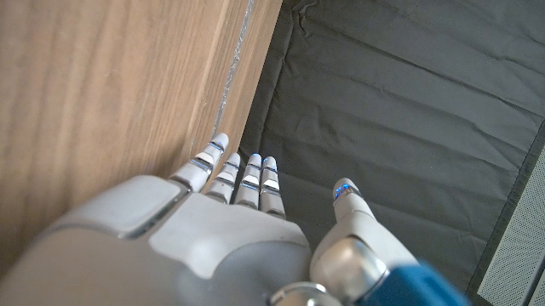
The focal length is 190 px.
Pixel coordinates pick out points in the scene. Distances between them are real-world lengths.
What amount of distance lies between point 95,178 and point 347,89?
54.9 cm

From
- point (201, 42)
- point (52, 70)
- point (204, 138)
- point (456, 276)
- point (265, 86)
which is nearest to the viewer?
point (52, 70)

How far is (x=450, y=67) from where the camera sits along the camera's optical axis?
52.5 centimetres

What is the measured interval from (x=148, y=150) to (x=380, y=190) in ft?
1.89

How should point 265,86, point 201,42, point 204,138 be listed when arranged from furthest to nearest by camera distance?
point 265,86, point 204,138, point 201,42

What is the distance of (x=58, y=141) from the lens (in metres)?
0.08

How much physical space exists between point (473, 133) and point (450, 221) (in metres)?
0.24

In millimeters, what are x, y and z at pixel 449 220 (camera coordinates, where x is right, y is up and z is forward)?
(510, -165, 560)

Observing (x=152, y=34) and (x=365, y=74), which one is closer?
(x=152, y=34)

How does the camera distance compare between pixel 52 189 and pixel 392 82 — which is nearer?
pixel 52 189

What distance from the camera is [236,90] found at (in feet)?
1.07

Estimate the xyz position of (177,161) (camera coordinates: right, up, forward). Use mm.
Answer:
(-100, -1, 194)

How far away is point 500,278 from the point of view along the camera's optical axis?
0.57m

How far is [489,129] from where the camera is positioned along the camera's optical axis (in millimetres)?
540

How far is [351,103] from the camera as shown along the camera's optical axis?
0.53 m

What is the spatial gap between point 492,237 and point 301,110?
671mm

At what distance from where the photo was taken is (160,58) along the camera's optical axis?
0.407 ft

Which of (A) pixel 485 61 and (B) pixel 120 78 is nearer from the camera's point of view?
(B) pixel 120 78

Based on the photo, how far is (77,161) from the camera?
9.1 centimetres

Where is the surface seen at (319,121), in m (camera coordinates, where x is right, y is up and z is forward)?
(0.123, 0.098, 0.533)

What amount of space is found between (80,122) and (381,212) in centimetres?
63.2

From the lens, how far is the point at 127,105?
0.11 metres

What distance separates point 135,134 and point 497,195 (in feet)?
2.84
